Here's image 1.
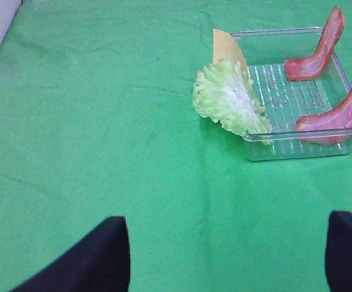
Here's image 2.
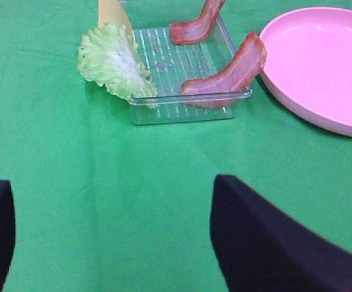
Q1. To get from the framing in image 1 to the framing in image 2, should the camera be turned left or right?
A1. right

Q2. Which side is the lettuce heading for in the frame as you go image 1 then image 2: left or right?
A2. left

